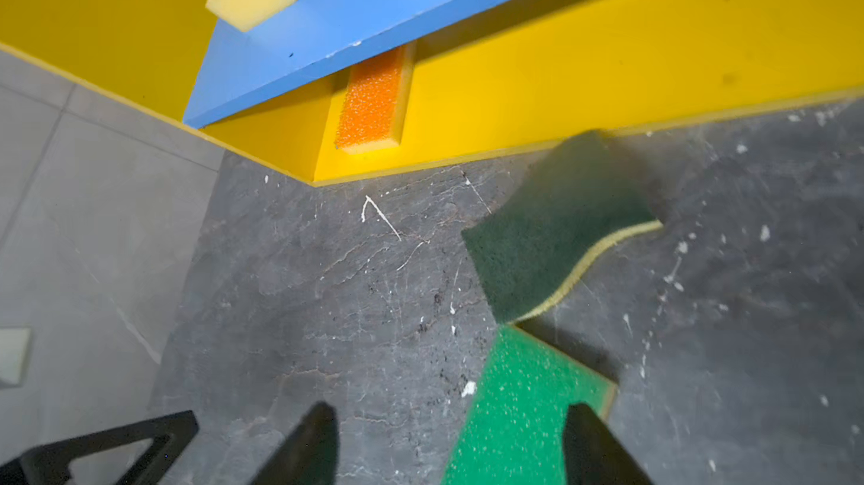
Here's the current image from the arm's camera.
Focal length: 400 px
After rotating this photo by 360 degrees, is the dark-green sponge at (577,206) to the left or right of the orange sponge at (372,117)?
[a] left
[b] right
[b] right
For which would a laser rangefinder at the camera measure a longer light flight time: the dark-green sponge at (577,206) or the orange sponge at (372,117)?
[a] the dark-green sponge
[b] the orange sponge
[b] the orange sponge
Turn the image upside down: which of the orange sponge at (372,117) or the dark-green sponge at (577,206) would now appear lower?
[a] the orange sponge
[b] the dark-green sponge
[a] the orange sponge
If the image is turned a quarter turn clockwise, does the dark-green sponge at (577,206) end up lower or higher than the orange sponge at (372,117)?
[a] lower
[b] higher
[a] lower
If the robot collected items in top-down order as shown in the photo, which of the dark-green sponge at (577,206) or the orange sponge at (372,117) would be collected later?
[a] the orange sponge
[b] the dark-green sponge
[b] the dark-green sponge
